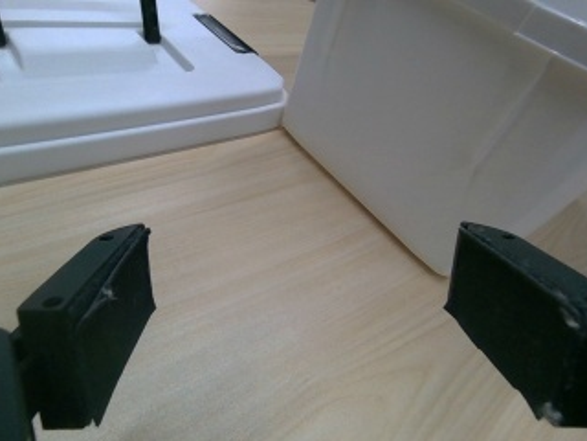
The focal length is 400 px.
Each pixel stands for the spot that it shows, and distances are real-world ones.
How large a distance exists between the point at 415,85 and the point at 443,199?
0.208 ft

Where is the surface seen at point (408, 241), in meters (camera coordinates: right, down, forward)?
(0.070, 0.013, 0.252)

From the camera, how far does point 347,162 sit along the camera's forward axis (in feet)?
0.880

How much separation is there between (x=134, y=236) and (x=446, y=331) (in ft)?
0.598

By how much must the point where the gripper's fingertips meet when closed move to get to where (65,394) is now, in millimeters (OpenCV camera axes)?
(-40, 23, -50)

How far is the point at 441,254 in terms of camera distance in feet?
0.778

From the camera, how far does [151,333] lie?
168 mm

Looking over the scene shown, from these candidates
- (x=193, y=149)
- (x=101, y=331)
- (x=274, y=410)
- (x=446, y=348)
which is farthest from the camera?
(x=193, y=149)

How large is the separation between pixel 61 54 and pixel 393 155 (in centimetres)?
22.2

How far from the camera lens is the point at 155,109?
0.785ft

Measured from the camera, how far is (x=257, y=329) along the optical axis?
18.4cm

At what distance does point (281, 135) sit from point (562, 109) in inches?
7.13

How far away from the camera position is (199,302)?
0.185 metres

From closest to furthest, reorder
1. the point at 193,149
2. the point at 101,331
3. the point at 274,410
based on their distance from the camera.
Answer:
the point at 101,331, the point at 274,410, the point at 193,149

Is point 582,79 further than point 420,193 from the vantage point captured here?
No

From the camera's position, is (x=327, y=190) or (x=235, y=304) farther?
(x=327, y=190)

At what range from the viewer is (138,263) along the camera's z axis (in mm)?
87

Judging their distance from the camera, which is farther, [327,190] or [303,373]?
[327,190]

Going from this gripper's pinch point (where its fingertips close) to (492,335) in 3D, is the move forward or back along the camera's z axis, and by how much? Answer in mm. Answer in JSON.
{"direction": "back", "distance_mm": 25}

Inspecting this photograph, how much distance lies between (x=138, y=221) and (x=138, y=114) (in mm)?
70

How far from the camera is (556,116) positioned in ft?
0.580

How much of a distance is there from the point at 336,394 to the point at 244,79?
22.0cm

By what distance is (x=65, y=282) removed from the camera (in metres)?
0.069

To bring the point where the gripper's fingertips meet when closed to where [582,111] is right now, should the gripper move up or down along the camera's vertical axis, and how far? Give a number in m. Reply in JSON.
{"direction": "up", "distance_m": 0.051}

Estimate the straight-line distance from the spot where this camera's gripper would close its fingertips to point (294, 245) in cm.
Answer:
11.7

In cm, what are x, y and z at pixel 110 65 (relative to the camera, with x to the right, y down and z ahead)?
(-12.3, -10.5, 25.7)

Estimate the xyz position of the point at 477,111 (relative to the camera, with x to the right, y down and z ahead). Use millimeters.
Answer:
(89, -53, 199)
